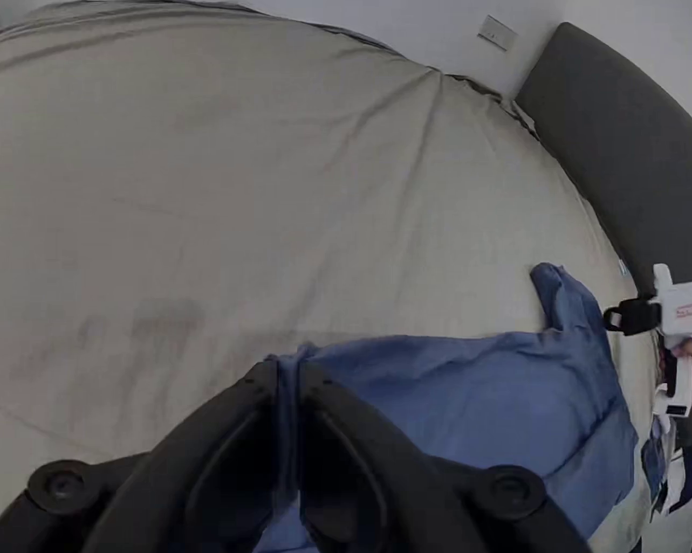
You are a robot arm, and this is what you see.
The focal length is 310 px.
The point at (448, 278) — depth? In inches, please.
13.8 inches.

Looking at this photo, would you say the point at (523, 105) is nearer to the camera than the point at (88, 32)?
No.

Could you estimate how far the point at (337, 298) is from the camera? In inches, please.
10.9 inches.

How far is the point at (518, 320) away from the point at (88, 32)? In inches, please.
38.6 inches.

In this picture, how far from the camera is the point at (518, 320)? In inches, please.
14.4 inches.

